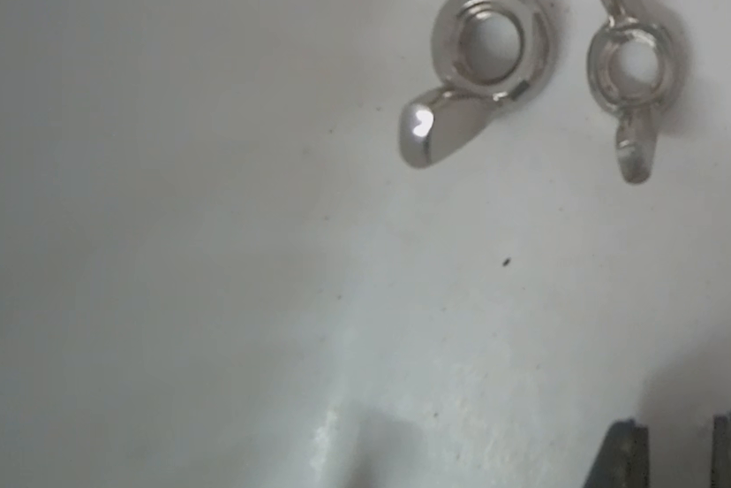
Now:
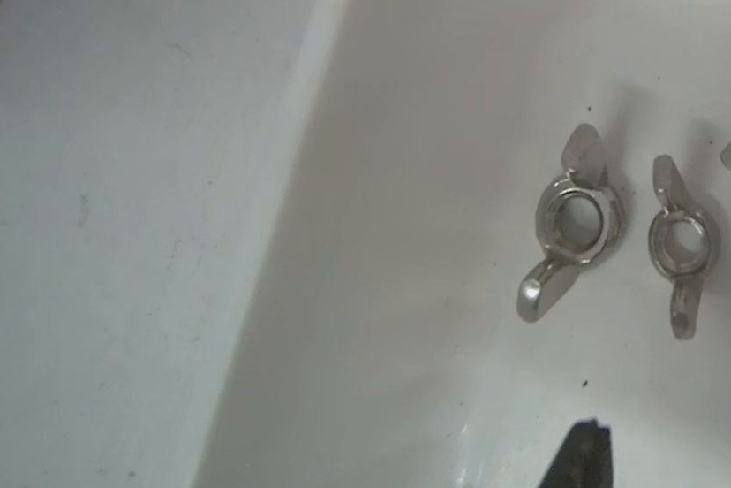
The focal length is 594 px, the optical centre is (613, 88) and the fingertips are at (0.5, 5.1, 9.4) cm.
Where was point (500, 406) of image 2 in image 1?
[392, 297]
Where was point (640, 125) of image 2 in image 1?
out of view
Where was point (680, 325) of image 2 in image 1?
[630, 168]
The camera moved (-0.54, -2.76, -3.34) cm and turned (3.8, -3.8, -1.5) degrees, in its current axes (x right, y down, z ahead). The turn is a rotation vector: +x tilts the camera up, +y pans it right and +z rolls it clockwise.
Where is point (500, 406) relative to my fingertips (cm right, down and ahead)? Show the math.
Match in image 1: (392, 297)
Lens distortion: small
Without the rotation = (392, 297) rotated by (-3.8, 3.8, 1.5) degrees = (425, 332)
Disparity in x = 425 - 500 = -75 px
Pixels from centre = 425 - 613 = -188 px
Depth = (focal length * move right - pixels from centre * move ahead) / disparity = (594 * (-0.54) - (-188) * (-3.34)) / (-75) = (-320.76 - 627.92) / (-75) = -948.68 / (-75) = 12.6 cm
Right of the camera: about -2.4 cm
Down from the camera: about 6.3 cm
Offset = (right, down, depth) - fingertips = (-2.4, 6.3, 12.6) - (0.5, 5.1, 9.4) = (-2.9, 1.2, 3.2) cm
Is that point where the fingertips would close? no
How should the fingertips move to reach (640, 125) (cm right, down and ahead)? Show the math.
Match in image 1: out of view, so can't triangulate
Estimated depth: about 13.2 cm
Right of the camera = (x - centre x) * depth / focal length = (640 - 613) * 13.2 / 594 = 0.6 cm
Down from the camera = (y - centre y) * depth / focal length = (125 - 88) * 13.2 / 594 = 0.8 cm
Offset = (right, down, depth) - fingertips = (0.6, 0.8, 13.2) - (0.5, 5.1, 9.4) = (0.1, -4.3, 3.8) cm
Is that point where the fingertips would close? no
